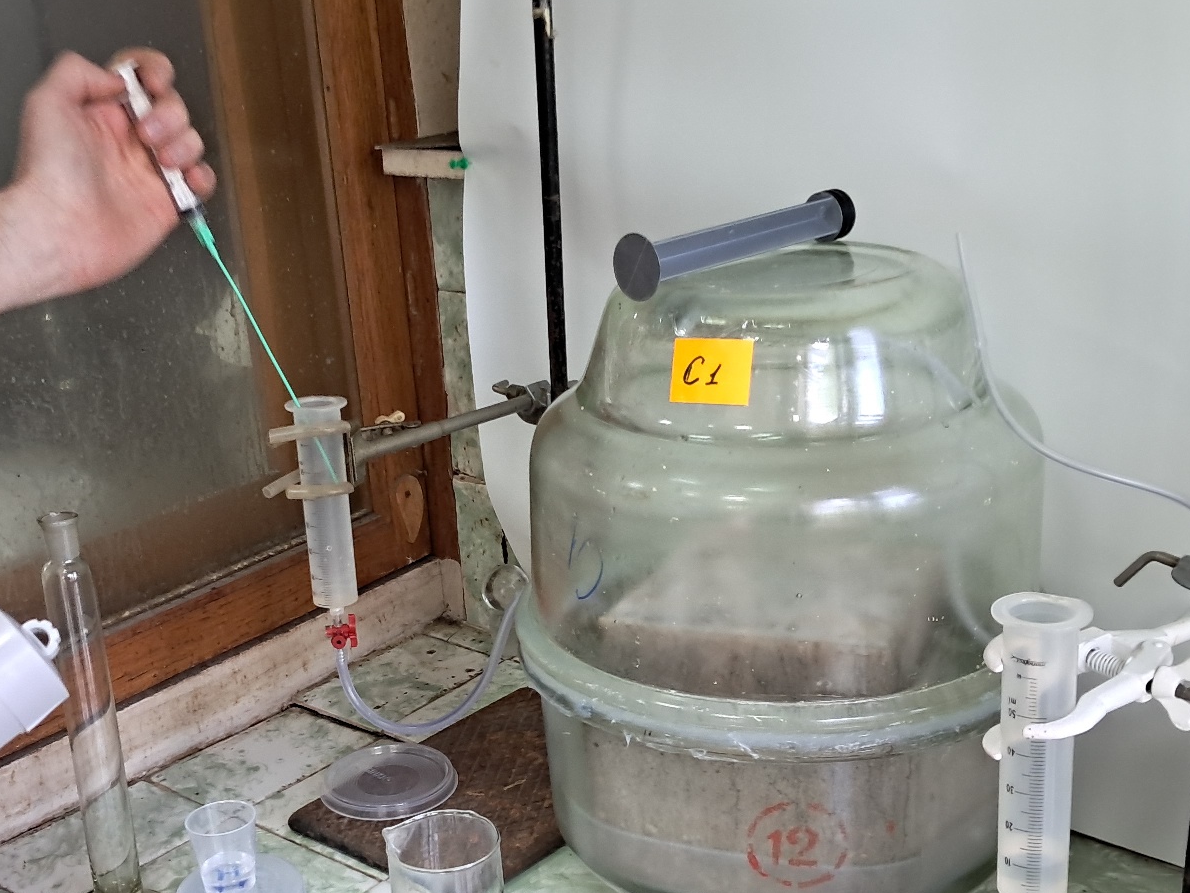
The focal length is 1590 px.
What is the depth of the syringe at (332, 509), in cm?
101.2
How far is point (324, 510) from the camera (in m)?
0.99
